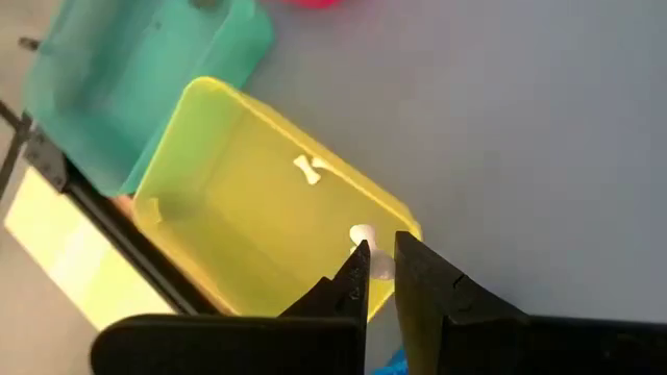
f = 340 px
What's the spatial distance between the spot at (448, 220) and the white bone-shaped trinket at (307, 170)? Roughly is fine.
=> 11cm
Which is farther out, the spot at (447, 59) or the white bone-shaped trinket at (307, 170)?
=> the white bone-shaped trinket at (307, 170)
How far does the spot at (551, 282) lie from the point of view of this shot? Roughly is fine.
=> 23cm
